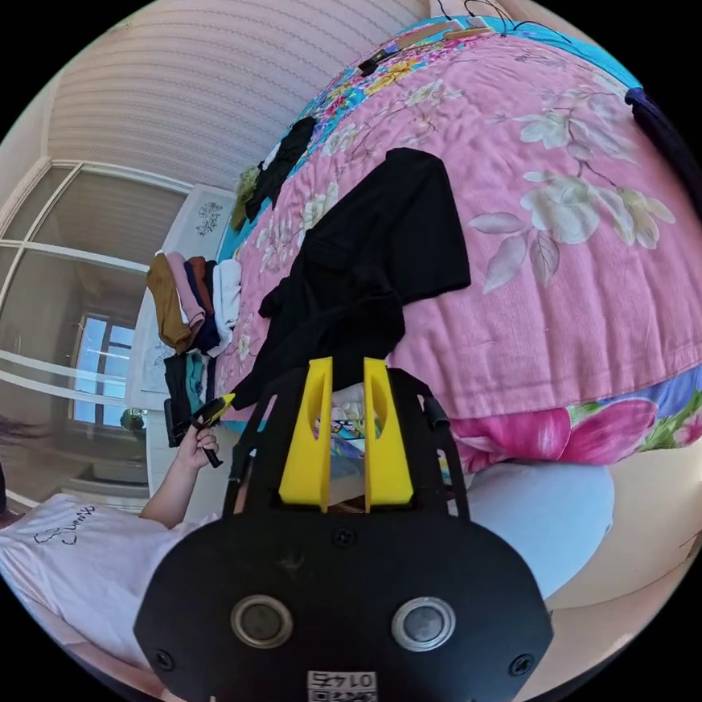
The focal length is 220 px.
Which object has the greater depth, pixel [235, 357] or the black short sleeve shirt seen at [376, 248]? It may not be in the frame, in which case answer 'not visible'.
pixel [235, 357]
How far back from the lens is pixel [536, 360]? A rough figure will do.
approximately 13cm
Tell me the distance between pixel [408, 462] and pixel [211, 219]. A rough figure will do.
approximately 197cm
